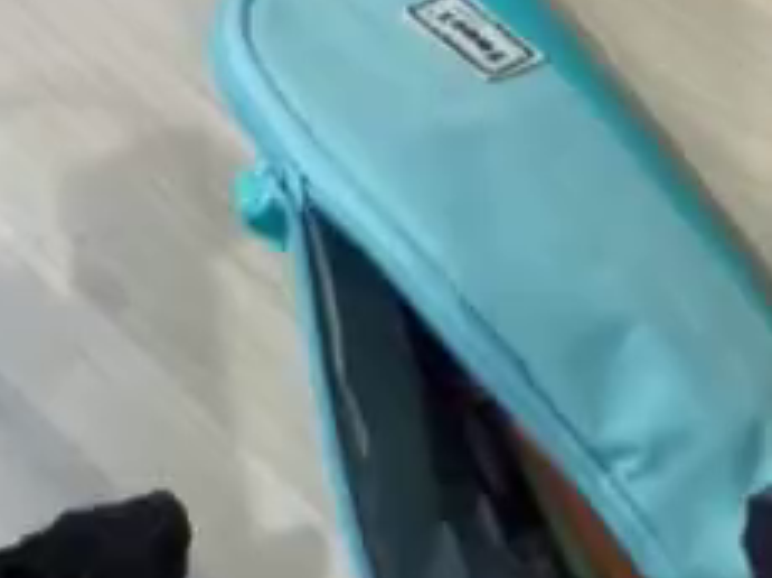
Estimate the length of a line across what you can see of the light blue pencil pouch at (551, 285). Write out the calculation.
Real span ~ 11.5 cm
Endpoints: (327, 454), (689, 182)
Apparent span = sqrt((689 - 327)**2 + (454 - 182)**2) = 453 px
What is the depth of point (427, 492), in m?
0.316
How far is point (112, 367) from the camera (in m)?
0.431
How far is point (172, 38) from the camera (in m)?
0.413
